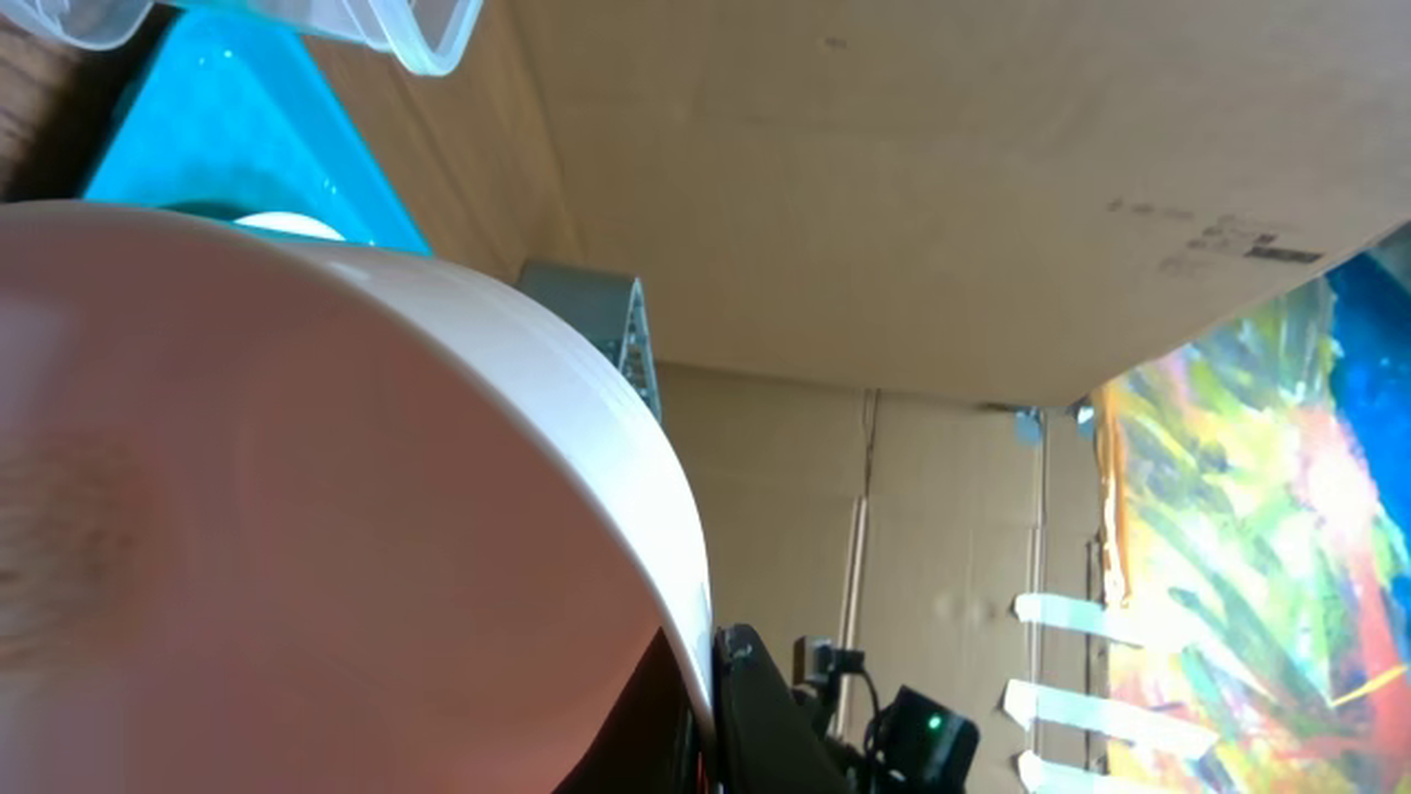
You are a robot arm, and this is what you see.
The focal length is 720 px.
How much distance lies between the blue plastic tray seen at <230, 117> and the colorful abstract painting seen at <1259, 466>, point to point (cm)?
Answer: ~145.3 cm
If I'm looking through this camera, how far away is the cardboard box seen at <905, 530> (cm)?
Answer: ~115.2 cm
